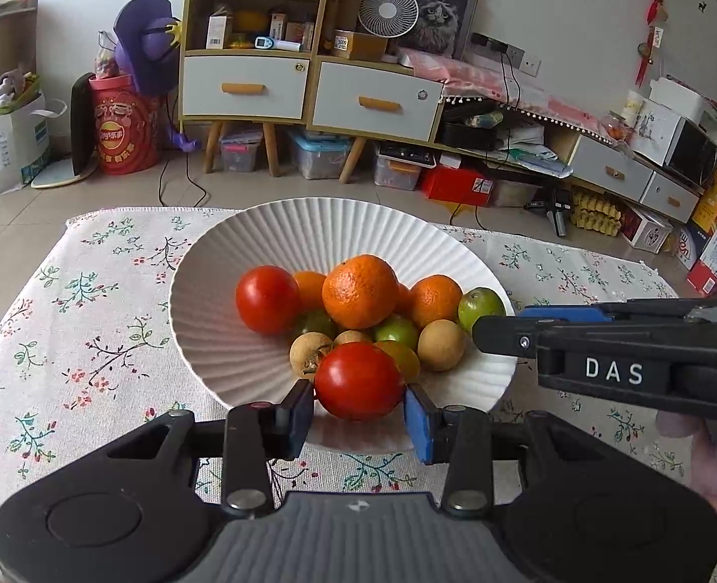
**Is the point at (563, 172) at less than 40 cm from the camera?
(a) No
(b) Yes**
a

**What distance separates the point at (527, 19) from the camera?
(a) 56.8 cm
(b) 100.5 cm**
b

**What distance is the point at (140, 107) from the camera at?
(a) 12.1 cm
(b) 23.8 cm
(c) 46.7 cm
(d) 91.7 cm**
d

**Which is at a greater distance from the camera, the point at (392, 314) or the point at (341, 371)?
(a) the point at (341, 371)
(b) the point at (392, 314)**
b

